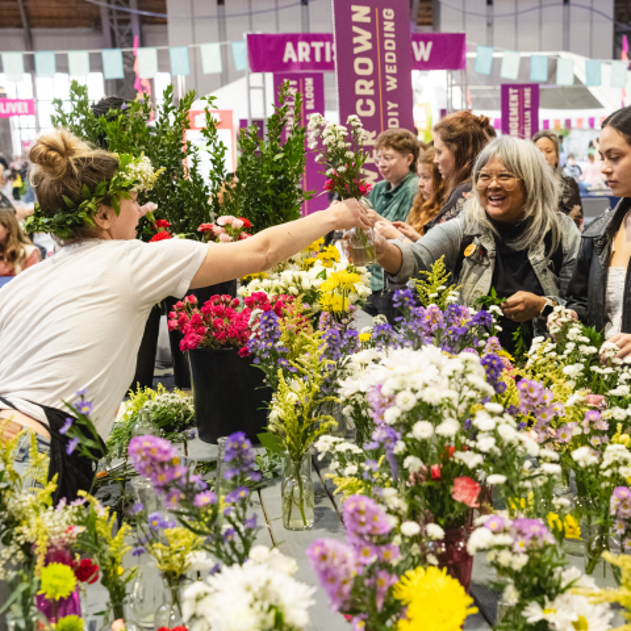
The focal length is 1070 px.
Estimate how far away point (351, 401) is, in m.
2.11
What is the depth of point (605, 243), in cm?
270.4
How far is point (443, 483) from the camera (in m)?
1.74
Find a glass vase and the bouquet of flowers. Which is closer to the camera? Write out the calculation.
Glass vase: at (297, 493), depth ≈ 211.9 cm
Bouquet of flowers: at (345, 171), depth ≈ 275.2 cm
Compare the depths: 211.9 < 275.2
Closer to the camera: glass vase
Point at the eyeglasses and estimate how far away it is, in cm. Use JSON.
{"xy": [500, 179], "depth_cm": 287.0}
